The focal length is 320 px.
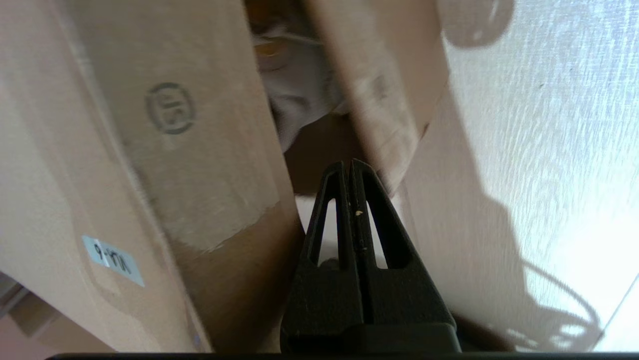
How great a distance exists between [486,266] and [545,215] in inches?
4.72

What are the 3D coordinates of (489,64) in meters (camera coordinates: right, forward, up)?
(0.111, 0.210, 0.076)

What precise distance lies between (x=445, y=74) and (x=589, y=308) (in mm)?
323

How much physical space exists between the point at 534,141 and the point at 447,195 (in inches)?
3.94

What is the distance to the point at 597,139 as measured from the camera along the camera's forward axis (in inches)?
8.36

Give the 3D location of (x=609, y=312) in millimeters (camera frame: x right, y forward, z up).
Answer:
(305, 337, -140)

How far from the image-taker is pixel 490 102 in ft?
0.75

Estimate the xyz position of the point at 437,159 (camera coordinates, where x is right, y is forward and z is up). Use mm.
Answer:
(106, 292, 19)

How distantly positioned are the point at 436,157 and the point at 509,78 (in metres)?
0.10

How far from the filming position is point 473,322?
1.649 ft

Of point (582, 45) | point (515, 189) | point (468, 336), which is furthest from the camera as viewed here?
point (468, 336)

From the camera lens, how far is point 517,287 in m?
0.38

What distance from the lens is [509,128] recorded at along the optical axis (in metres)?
0.24

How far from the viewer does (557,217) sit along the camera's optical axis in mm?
277

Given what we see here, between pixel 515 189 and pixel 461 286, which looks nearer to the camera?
pixel 515 189

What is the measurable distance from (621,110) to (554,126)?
1.35 inches

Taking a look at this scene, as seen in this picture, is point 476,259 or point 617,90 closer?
point 617,90

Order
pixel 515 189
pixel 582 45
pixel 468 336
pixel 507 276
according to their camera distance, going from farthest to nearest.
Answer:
1. pixel 468 336
2. pixel 507 276
3. pixel 515 189
4. pixel 582 45

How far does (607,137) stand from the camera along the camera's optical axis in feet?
0.69

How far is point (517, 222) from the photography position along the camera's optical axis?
0.30 m

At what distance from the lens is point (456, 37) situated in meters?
0.21

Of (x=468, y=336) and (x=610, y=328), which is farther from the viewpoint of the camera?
(x=468, y=336)

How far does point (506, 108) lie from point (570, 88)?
0.04 m
